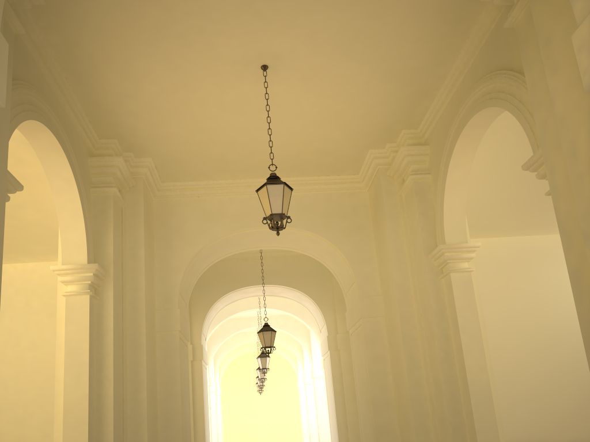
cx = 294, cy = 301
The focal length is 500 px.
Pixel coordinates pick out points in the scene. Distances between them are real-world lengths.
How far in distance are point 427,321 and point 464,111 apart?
337cm

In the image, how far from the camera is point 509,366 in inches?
580

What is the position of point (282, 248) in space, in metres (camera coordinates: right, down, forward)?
(-0.29, -1.22, 11.71)

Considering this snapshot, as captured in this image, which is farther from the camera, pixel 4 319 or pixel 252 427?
pixel 252 427

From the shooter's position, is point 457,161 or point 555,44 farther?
point 457,161

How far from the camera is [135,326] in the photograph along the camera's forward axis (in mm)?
8689

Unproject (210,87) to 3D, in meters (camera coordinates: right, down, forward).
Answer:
(-1.26, -3.17, 7.47)

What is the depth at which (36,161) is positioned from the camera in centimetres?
922

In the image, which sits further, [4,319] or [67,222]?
[4,319]

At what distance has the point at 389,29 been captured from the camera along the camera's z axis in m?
6.65

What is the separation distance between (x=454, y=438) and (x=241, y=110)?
6197mm

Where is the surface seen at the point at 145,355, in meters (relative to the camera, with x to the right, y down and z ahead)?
(-2.54, 0.93, 8.58)

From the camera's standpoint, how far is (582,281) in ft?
15.1

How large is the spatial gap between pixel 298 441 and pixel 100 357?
29.0 m

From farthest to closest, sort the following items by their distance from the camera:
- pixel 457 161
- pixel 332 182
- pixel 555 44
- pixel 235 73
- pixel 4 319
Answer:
pixel 4 319, pixel 332 182, pixel 457 161, pixel 235 73, pixel 555 44

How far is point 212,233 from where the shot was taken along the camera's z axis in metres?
10.2

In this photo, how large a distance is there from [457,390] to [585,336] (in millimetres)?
3627

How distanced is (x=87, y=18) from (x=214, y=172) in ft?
13.5

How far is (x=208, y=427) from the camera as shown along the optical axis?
48.1 ft

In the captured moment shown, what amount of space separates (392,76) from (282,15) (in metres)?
2.10

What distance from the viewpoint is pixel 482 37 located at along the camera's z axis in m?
6.76

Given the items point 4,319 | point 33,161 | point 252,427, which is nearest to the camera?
point 33,161

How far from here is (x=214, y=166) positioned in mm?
9742
